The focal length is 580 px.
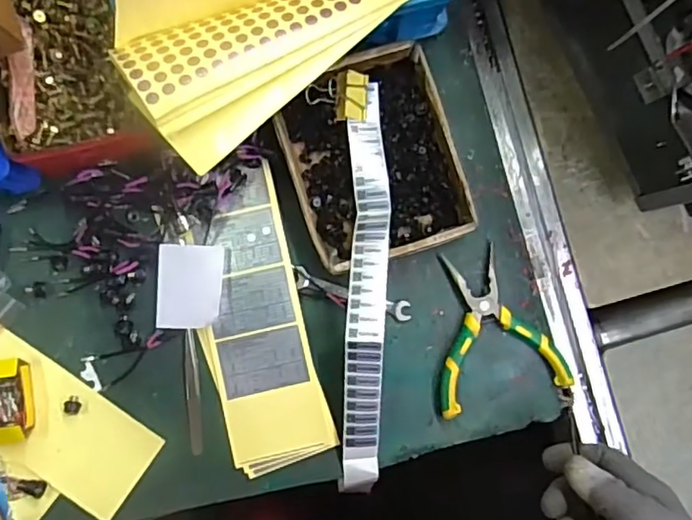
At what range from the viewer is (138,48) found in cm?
43.5

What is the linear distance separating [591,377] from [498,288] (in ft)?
0.461

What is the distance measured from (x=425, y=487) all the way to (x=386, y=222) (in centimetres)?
81.3

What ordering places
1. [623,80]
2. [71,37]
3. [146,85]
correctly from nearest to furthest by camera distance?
[146,85] < [71,37] < [623,80]

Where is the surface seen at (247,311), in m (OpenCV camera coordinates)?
(-0.088, 0.046, 0.525)

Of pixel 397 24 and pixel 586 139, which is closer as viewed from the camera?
pixel 397 24

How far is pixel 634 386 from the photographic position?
1.871 feet

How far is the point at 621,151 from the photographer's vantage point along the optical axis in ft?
1.844

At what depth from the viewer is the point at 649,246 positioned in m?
0.575

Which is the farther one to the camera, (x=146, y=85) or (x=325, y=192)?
(x=325, y=192)

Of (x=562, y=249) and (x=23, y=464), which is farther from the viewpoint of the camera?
(x=562, y=249)

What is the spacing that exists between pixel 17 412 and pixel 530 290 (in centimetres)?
46.7

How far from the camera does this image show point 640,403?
57.0cm

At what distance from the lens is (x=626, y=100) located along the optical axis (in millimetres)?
554

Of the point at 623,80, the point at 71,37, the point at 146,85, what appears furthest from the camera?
the point at 623,80

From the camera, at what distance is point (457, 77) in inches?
21.42

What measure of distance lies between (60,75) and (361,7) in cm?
26.3

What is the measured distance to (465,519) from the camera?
3.666ft

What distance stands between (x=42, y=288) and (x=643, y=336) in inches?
22.48

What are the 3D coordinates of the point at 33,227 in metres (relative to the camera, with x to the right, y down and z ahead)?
(-0.278, -0.029, 0.521)

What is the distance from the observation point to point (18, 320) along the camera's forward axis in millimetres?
514

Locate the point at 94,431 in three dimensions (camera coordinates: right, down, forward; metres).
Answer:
(-0.220, 0.150, 0.511)

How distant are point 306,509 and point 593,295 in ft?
2.746
